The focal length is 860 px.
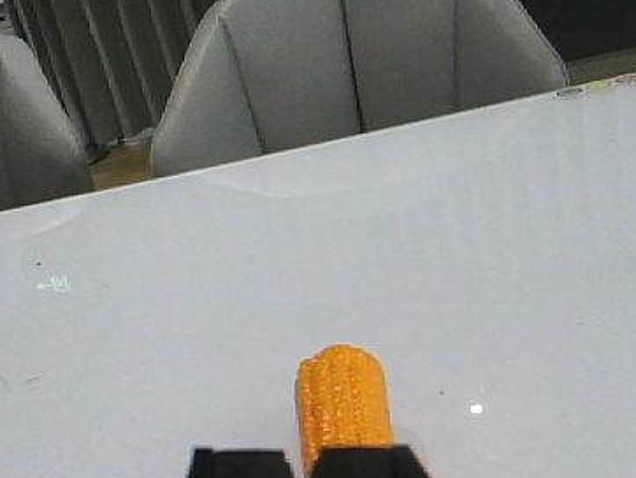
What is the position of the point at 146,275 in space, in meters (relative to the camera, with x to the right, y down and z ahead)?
(-0.136, 0.029, 0.681)

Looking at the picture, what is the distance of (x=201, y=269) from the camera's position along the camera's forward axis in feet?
2.19

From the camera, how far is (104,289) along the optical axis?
67.3 cm

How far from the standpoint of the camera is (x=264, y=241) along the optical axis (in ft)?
2.27

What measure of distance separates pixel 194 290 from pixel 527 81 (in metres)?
0.48

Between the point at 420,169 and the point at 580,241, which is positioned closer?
the point at 580,241

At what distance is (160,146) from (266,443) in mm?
614

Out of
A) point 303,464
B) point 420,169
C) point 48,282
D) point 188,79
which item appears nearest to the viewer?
point 303,464

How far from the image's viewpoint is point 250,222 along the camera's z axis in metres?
0.74

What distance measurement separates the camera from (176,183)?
877 mm

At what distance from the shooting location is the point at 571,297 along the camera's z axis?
511 mm

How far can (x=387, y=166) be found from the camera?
2.605ft

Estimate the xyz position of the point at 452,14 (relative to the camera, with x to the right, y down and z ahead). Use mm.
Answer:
(150, -250, 990)

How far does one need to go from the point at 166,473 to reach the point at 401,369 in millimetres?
140

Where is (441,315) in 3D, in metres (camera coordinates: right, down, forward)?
(0.075, 0.046, 0.524)

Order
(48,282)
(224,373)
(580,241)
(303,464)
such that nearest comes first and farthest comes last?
(303,464) → (224,373) → (580,241) → (48,282)

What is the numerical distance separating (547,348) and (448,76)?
1.918 feet

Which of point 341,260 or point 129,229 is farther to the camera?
point 129,229

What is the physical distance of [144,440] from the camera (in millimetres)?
469

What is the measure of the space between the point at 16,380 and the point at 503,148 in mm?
447

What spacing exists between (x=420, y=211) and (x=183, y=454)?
1.003 ft

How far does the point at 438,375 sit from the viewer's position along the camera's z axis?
1.528 feet

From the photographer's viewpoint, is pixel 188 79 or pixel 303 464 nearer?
pixel 303 464
